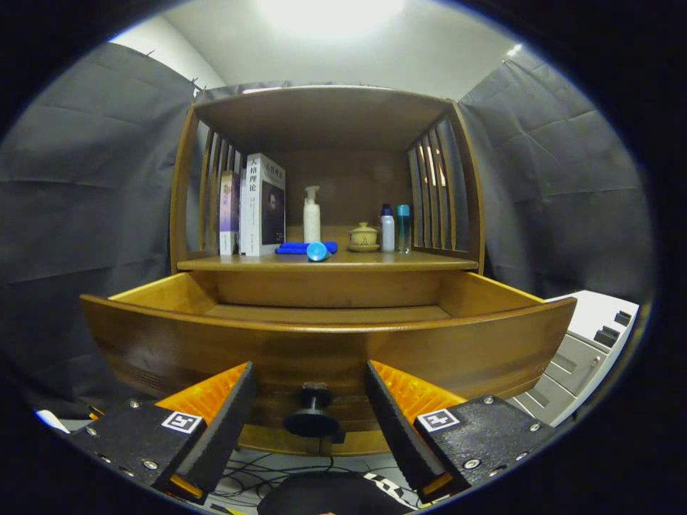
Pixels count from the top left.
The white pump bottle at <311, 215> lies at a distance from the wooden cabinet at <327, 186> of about 7 inches.
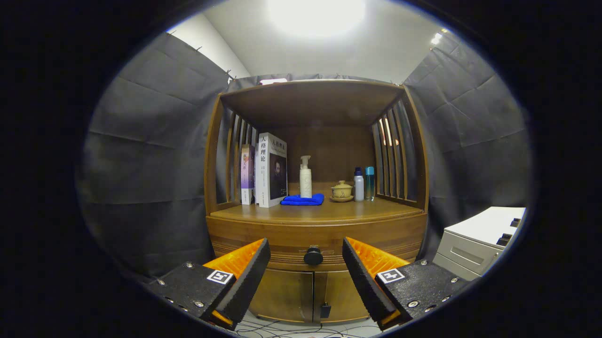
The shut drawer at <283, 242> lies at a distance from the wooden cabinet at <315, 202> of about 9 inches.
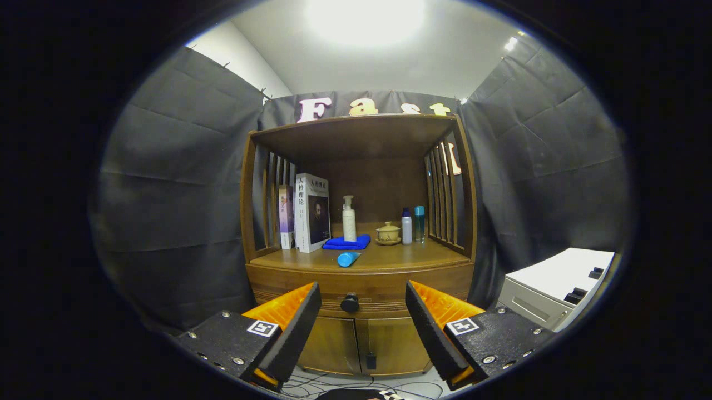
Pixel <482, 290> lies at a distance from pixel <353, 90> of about 82 inches.
